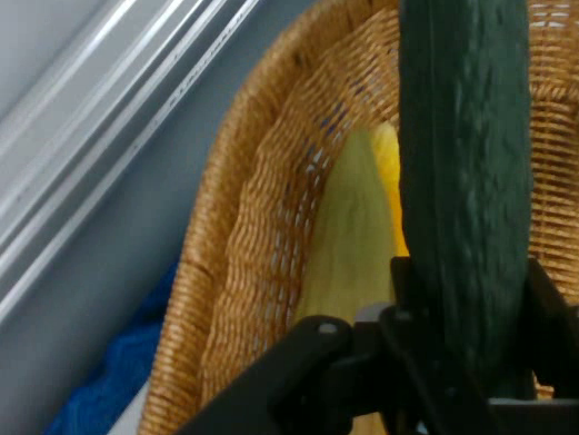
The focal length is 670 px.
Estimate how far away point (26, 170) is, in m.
0.398
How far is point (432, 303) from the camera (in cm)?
14.8
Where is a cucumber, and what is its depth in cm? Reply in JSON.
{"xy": [465, 98], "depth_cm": 13.8}
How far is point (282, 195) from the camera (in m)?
0.284
